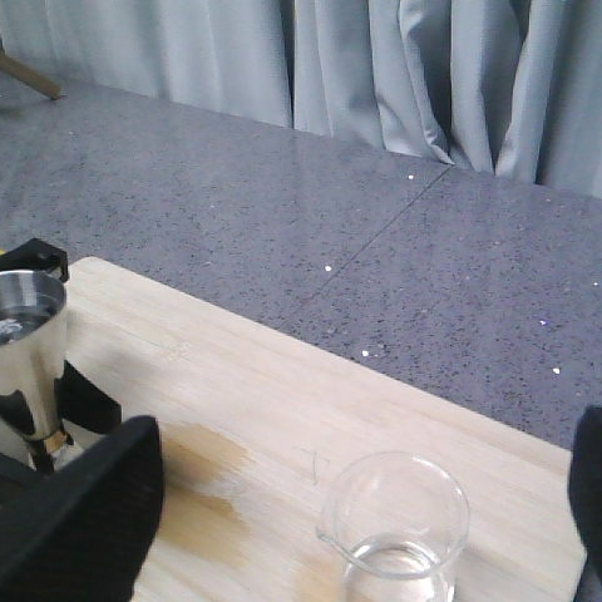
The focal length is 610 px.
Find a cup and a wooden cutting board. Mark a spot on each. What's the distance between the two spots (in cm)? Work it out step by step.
Cup: pixel (16, 306), depth: about 22.5 cm
Wooden cutting board: pixel (262, 414), depth: about 32.8 cm
Difference in the image plane: about 9.3 cm
Depth difference = 32.8 - 22.5 = 10.3 cm
Straight-line distance = sqrt(difference in the image plane^2 + depth difference^2) = sqrt(9.3^2 + 10.3^2) = 13.9 cm
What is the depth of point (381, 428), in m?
0.320
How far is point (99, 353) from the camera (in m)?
0.367
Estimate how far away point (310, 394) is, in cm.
33.9
